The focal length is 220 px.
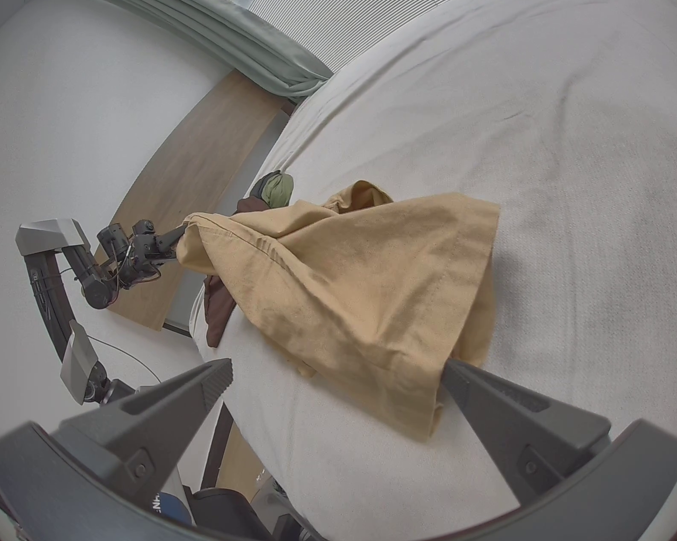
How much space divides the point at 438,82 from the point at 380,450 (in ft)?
1.598

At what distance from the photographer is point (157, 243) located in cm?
32.0

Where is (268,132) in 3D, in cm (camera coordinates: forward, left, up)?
(108.7, 40.5, 78.5)

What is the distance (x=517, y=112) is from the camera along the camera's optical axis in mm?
156

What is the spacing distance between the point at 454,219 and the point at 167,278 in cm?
103.9

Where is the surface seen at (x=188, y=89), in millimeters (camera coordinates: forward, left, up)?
(807, 819, 961)

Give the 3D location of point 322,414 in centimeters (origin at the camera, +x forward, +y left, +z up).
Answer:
(20.6, 1.6, -14.8)

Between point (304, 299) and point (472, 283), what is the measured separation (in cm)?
12.4

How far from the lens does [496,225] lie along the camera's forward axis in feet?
0.391

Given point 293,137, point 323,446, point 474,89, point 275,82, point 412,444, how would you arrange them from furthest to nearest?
point 275,82 > point 293,137 > point 474,89 > point 323,446 > point 412,444

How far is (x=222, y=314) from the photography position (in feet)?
1.654

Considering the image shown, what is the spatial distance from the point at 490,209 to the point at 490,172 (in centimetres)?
8.1

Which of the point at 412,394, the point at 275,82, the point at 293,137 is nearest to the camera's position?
the point at 412,394

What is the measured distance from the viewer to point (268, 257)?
0.226 m

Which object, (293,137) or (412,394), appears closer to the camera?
(412,394)

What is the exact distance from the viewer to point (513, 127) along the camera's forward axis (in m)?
0.157

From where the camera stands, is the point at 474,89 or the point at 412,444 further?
the point at 474,89

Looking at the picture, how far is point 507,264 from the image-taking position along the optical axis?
14.0 cm

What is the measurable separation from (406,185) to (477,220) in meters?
0.144

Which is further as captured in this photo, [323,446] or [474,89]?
[474,89]

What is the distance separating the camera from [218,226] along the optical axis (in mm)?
262

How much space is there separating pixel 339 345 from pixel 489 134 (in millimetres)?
251

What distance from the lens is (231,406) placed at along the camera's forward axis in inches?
13.50
